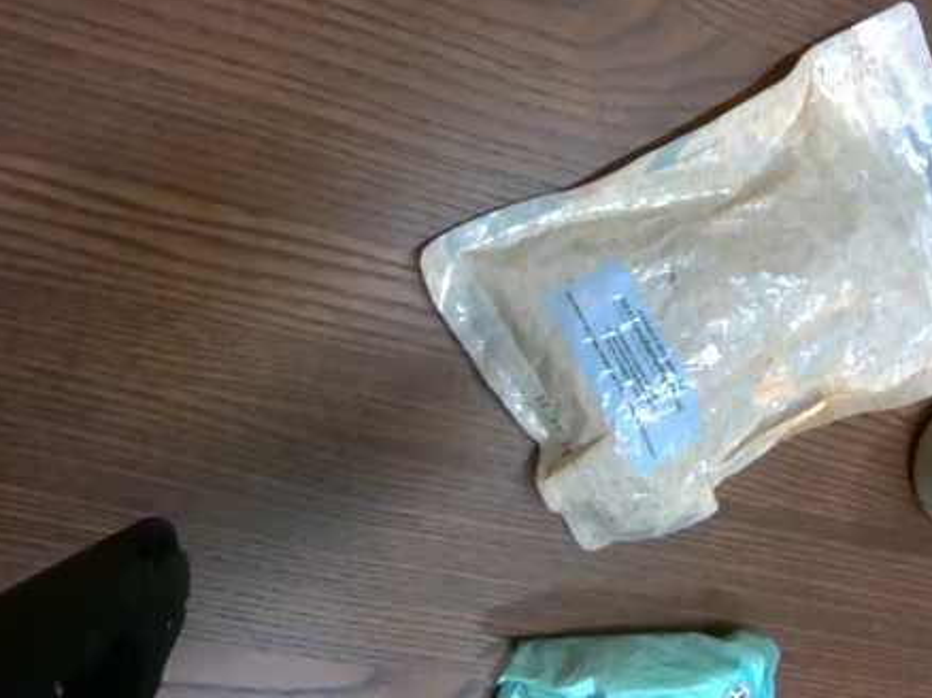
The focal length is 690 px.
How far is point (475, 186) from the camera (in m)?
0.271
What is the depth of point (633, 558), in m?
0.295
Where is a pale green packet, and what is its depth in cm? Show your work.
Pixel: (690, 665)
Endpoints: (509, 665), (775, 665)
Apparent span = 775 - 509 = 266 px
Physical span ~ 11.1 cm
Distance from the camera = focal length * physical span / apparent span = 690 * 11.1 / 266 = 28.8 cm
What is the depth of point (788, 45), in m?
0.298
